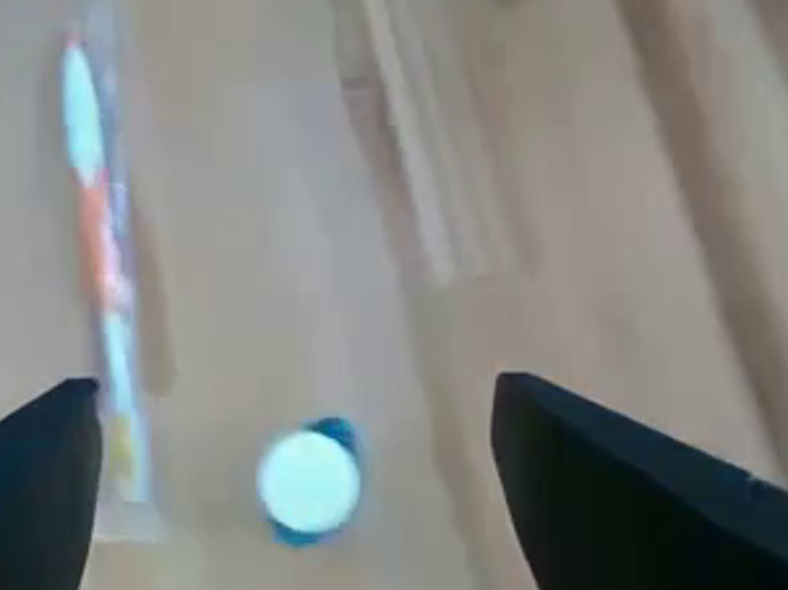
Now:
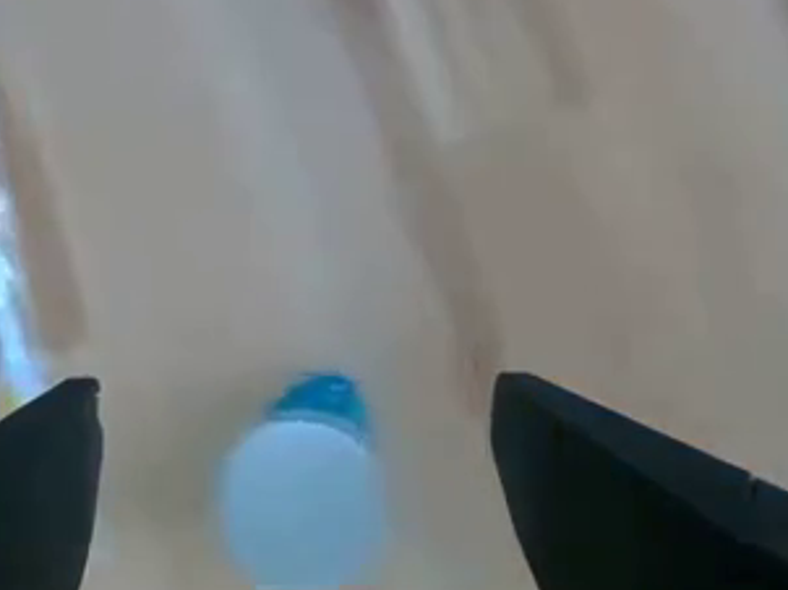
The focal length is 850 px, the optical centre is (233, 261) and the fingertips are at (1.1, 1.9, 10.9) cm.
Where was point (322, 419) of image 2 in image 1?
[332, 440]
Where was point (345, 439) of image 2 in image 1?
[347, 456]
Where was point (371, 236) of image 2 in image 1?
[380, 341]
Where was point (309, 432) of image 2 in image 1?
[321, 441]
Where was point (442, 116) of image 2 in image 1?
[439, 267]
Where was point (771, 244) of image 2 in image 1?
[658, 381]
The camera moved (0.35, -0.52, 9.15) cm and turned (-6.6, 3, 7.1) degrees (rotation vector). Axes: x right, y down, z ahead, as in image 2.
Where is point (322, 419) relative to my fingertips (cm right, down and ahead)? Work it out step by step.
In image 1: (332, 440)
Lens distortion: small
Corrected for the turn = (332, 440) rotated by (6.6, -3, -7.1) degrees = (301, 329)
Disparity in y = 329 − 419 = -90 px
Pixels from centre = 329 − 261 = 68 px
Depth = (focal length × move down − pixels from centre × move ahead) / disparity = (850 × (-0.52) − 68 × 9.15) / (-90) = (-442 − 622.2) / (-90) = -1064.2 / (-90) = 11.8 cm
Right of the camera = (x − centre x) × depth / focal length = (322 − 233) × 11.8 / 850 = 1.2 cm
Down from the camera = (y − centre y) × depth / focal length = (419 − 261) × 11.8 / 850 = 2.2 cm
Offset = (right, down, depth) − fingertips = (1.2, 2.2, 11.8) − (1.1, 1.9, 10.9) = (0.1, 0.3, 0.9) cm
If I closed now, would that point be between the fingertips? maybe
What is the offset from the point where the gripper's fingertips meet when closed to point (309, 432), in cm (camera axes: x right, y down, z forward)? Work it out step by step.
In image 1: (321, 441)
Lens distortion: small
Corrected for the turn = (321, 441) rotated by (6.6, -3, -7.1) degrees = (290, 331)
Disparity in y = 331 − 432 = -101 px
Pixels from centre = 331 − 261 = 70 px
Depth = (focal length × move down − pixels from centre × move ahead) / disparity = (850 × (-0.52) − 70 × 9.15) / (-101) = (-442 − 640.5) / (-101) = -1082.5 / (-101) = 10.7 cm
Right of the camera = (x − centre x) × depth / focal length = (309 − 233) × 10.7 / 850 = 1.0 cm
Down from the camera = (y − centre y) × depth / focal length = (432 − 261) × 10.7 / 850 = 2.2 cm
Offset = (right, down, depth) − fingertips = (1.0, 2.2, 10.7) − (1.1, 1.9, 10.9) = (-0.1, 0.3, -0.2) cm
If I closed now, would that point be between the fingertips? yes
